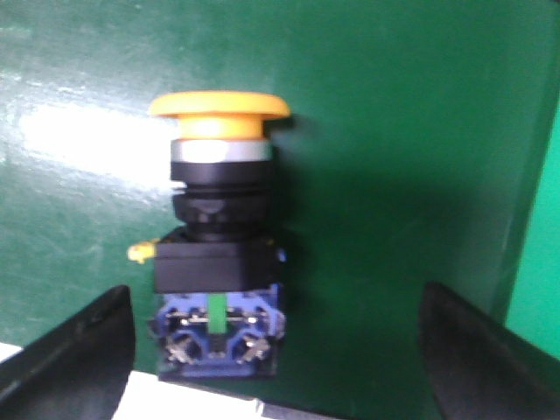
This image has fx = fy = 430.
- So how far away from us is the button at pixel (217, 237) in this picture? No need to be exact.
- 4 inches.
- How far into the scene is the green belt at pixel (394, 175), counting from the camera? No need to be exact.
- 6 inches.
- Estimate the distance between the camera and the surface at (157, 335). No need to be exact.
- 4 inches.
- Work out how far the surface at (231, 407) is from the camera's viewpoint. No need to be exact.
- 6 inches.
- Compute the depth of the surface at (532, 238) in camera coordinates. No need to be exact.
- 6 inches.
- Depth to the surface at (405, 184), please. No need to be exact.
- 6 inches.
